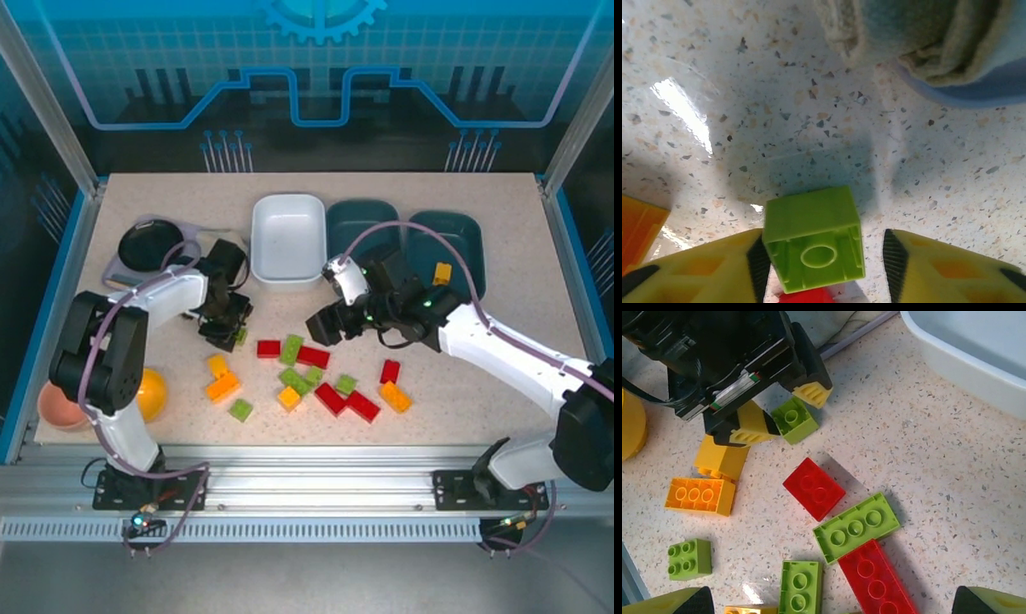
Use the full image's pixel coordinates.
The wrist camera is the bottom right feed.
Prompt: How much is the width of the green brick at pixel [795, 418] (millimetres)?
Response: 33

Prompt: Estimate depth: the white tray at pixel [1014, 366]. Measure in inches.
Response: 10.4

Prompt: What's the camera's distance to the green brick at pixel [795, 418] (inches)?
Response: 11.8

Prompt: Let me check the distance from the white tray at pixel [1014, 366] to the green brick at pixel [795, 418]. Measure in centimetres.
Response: 18.5

